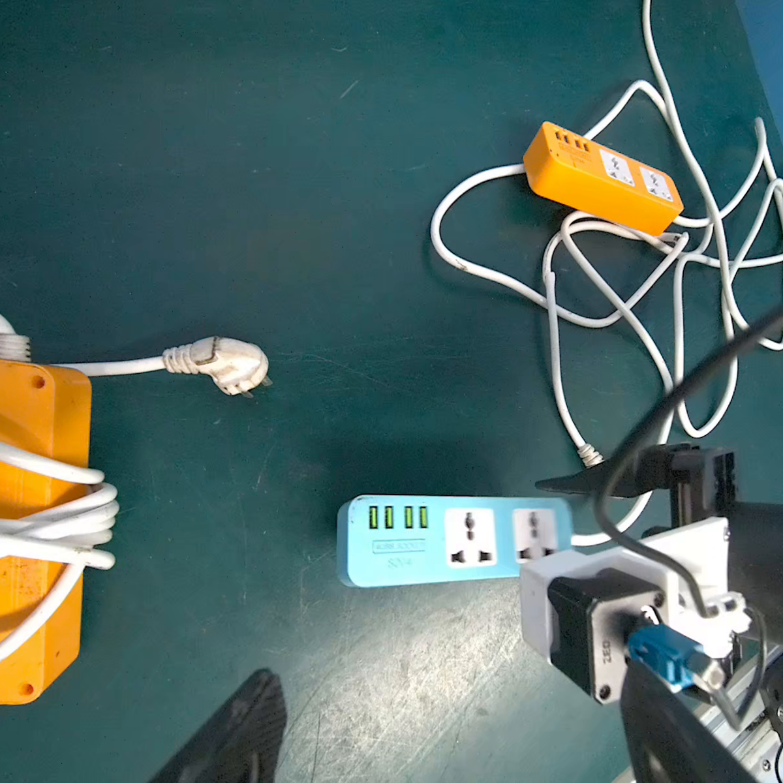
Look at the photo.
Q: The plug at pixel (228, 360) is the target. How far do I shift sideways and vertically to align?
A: 5 in to the left, then 0 in up
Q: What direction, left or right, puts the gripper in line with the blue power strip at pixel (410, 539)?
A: left
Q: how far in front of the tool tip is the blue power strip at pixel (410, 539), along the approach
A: 6 in
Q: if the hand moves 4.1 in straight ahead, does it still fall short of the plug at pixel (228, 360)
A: yes
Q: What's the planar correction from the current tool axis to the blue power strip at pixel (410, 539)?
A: 1 in to the left, then 4 in down
